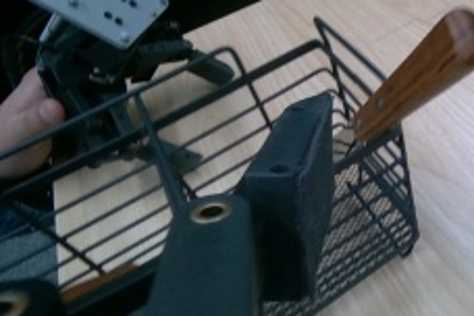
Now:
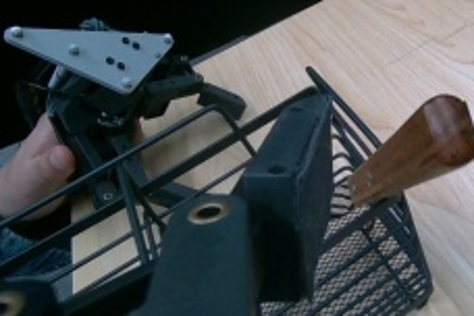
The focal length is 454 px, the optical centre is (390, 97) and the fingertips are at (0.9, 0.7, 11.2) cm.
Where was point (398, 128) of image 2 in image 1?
[416, 47]
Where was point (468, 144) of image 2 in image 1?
out of view
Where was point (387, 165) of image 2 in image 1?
[401, 84]
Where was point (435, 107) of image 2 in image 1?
[454, 17]
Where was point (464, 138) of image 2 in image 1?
out of view
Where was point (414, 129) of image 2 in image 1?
[434, 40]
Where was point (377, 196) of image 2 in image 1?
[384, 123]
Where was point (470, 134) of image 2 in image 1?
out of view
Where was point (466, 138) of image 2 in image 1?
out of view
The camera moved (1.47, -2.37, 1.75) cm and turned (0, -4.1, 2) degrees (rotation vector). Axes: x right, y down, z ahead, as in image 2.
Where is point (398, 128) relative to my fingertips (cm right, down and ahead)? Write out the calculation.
Match in image 1: (416, 47)
Lens distortion: small
With the camera's turn undone = (416, 47) rotated by (0, 4.1, -2) degrees = (447, 45)
Parallax in y = 45 − 128 = -83 px
Pixels from centre = 45 − 97 = -52 px
Depth = (focal length × move down − pixels from centre × move ahead) / parallax = (454 × (-2.37) − (-52) × 1.75) / (-83) = (-1075.98 − (-91)) / (-83) = -984.98 / (-83) = 11.9 cm
Right of the camera = (x − centre x) × depth / focal length = (398 − 390) × 11.9 / 454 = 0.2 cm
Down from the camera = (y − centre y) × depth / focal length = (128 − 97) × 11.9 / 454 = 0.8 cm
Offset = (right, down, depth) − fingertips = (0.2, 0.8, 11.9) − (0.9, 0.7, 11.2) = (-0.7, 0.1, 0.7) cm
Between the fingers? maybe
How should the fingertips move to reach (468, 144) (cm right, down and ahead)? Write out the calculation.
Match in image 1: out of view, so can't triangulate
Depth ≈ 9.7 cm
Right of the camera = (x − centre x) × depth / focal length = (468 − 390) × 9.7 / 454 = 1.7 cm
Down from the camera = (y − centre y) × depth / focal length = (144 − 97) × 9.7 / 454 = 1.0 cm
Offset = (right, down, depth) − fingertips = (1.7, 1.0, 9.7) − (0.9, 0.7, 11.2) = (0.8, 0.3, -1.5) cm
Between the fingers? yes
